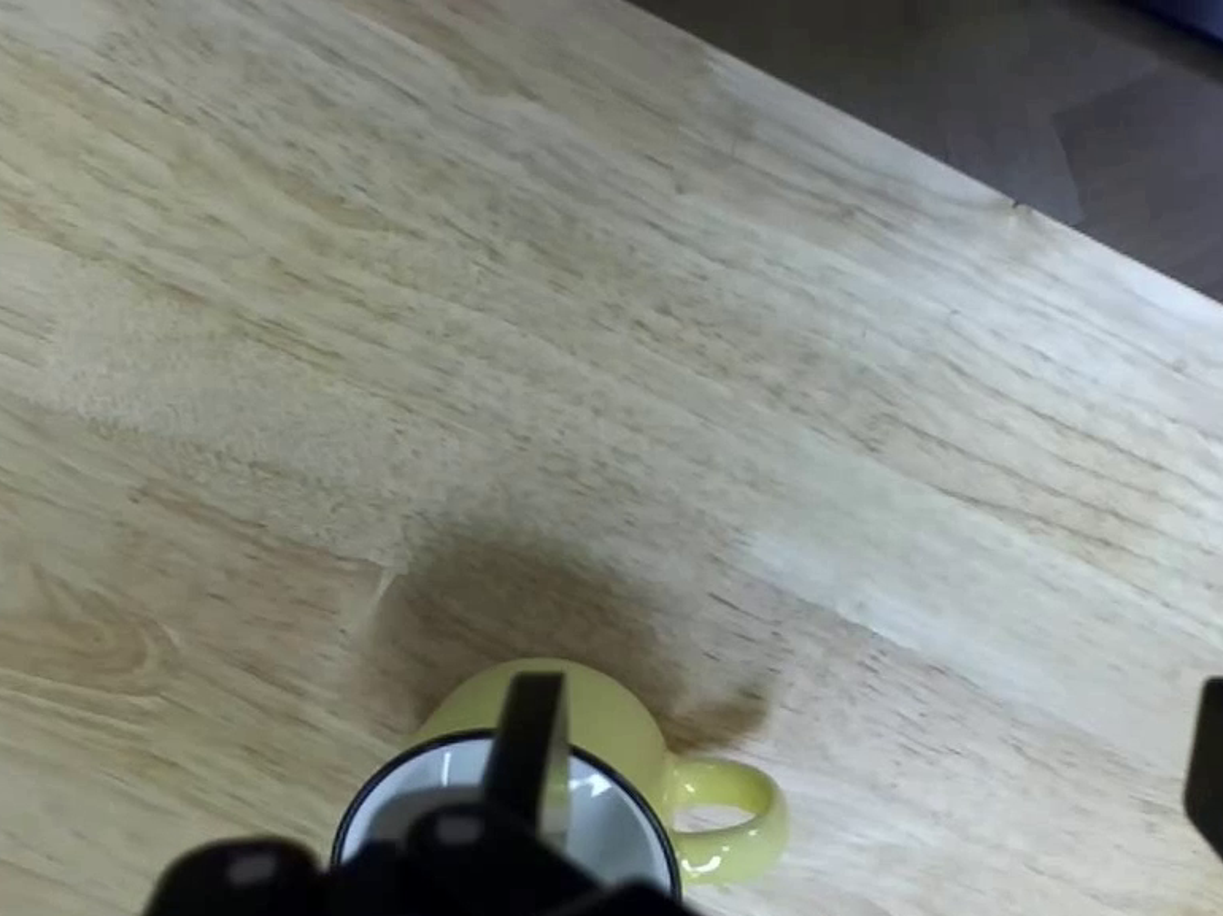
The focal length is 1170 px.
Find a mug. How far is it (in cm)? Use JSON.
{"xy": [631, 783], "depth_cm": 31.7}
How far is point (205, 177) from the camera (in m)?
0.36
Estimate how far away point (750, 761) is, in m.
0.40
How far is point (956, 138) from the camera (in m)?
1.01
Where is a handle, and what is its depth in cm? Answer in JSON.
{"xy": [729, 854], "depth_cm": 34.7}
